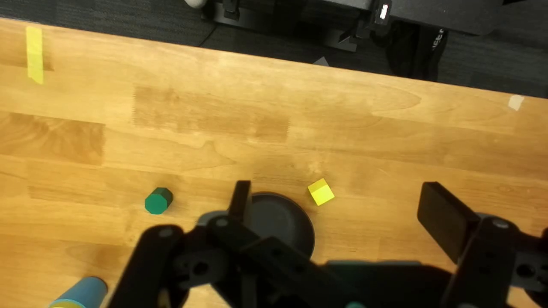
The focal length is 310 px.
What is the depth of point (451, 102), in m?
0.562
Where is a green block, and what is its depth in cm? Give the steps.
Pixel: (159, 200)
Edge pixels: (151, 193), (166, 208)
Size in the image = √((166 − 151)² + (208 − 193)²) = 21 px
True size ≈ 3.7 cm
Depth = focal length × true size / size in the image = 310 × 3.7 / 21 = 54.6 cm
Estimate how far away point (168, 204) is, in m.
0.559
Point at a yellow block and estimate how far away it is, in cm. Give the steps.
Pixel: (320, 191)
Edge pixels: (315, 182), (326, 201)
Size in the image = √((326 − 315)² + (201 − 182)²) = 22 px
True size ≈ 3.9 cm
Depth = focal length × true size / size in the image = 310 × 3.9 / 22 = 55.0 cm
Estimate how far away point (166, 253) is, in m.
0.097
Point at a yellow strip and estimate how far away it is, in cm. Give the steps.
Pixel: (35, 62)
Edge pixels: (33, 27), (35, 81)
Size in the image = √((35 − 33)² + (81 − 27)²) = 54 px
True size ≈ 8.7 cm
Depth = focal length × true size / size in the image = 310 × 8.7 / 54 = 49.9 cm
